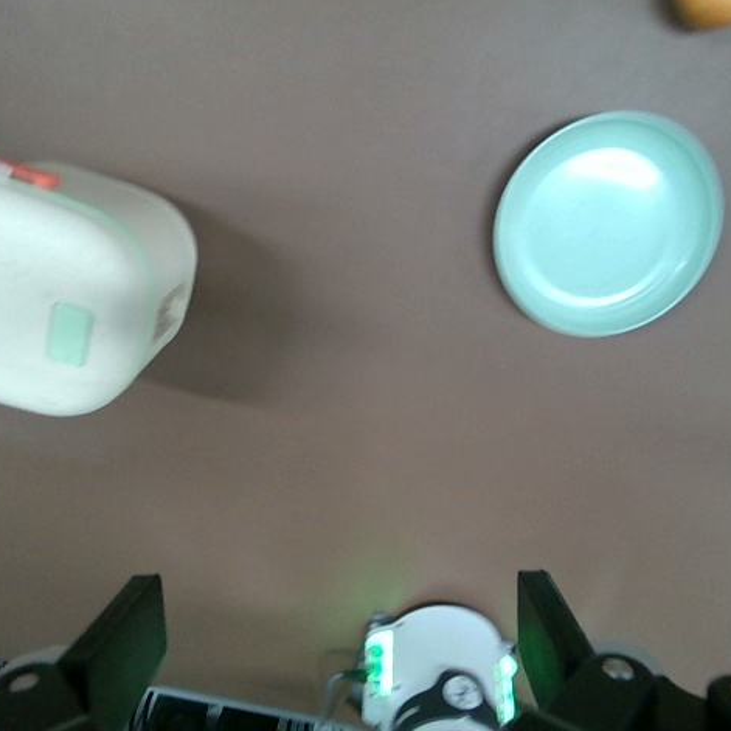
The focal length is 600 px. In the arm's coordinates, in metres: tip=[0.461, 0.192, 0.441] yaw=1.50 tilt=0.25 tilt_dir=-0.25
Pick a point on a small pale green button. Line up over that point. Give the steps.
Small pale green button: at (72, 320)
Where the gripper would land: (394, 243)
Error right in the image ~ -0.219 m
Error up in the image ~ -0.014 m
Image right, in the arm's axes = (cos(yaw), sin(yaw)) = (cos(1.50), sin(1.50)) = (0.071, 0.997)
Image up, in the arm's axes = (-sin(yaw), cos(yaw)) = (-0.997, 0.071)
Move = error right * image right + error up * image up = -0.219 * (0.071, 0.997) + (-0.014) * (-0.997, 0.071) = (-0.002, -0.219) m
New position = tip + move = (0.461, 0.192) + (-0.002, -0.219) = (0.459, -0.027) m
Length of the move = sqrt((-0.002)**2 + (-0.219)**2) = 0.219 m
Lined up before moving (within 0.02 m)? 0.219 >= 0.02, so no
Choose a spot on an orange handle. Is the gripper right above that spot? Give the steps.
Orange handle: at (24, 173)
Where the gripper would land: (394, 243)
Error right in the image ~ -0.255 m
Error up in the image ~ 0.081 m
Image right, in the arm's axes = (cos(yaw), sin(yaw)) = (cos(1.50), sin(1.50)) = (0.071, 0.997)
Image up, in the arm's axes = (-sin(yaw), cos(yaw)) = (-0.997, 0.071)
Move = error right * image right + error up * image up = -0.255 * (0.071, 0.997) + 0.081 * (-0.997, 0.071) = (-0.099, -0.248) m
New position = tip + move = (0.461, 0.192) + (-0.099, -0.248) = (0.362, -0.056) m
Length of the move = sqrt((-0.099)**2 + (-0.248)**2) = 0.267 m
Lined up (within 0.02 m)? 0.267 >= 0.02, so no
